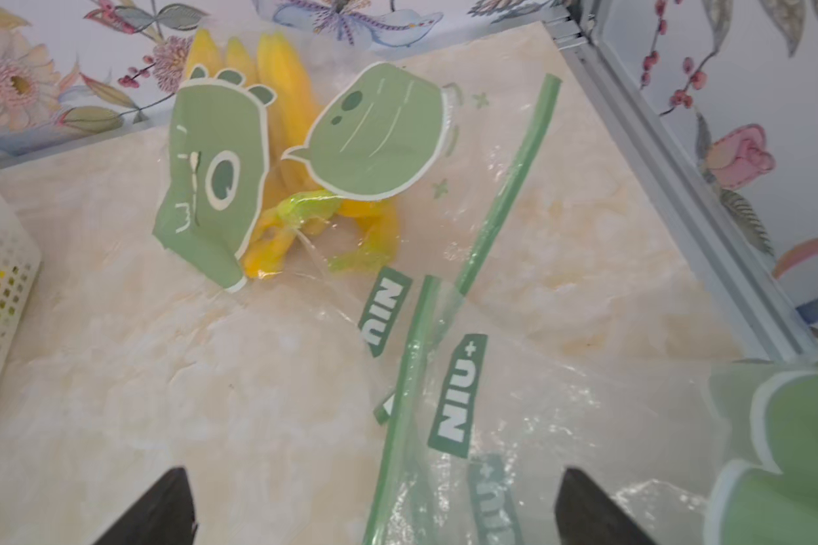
Input: For the filled bag at (210, 179), what's the left/right correction for the gripper, in centimetres?
Output: left: 14.1 centimetres
Input: Given the gripper's current pointing direction, how far ahead of the fingertips is the filled bag at (210, 179), in centimetres?
Output: 28.0 centimetres
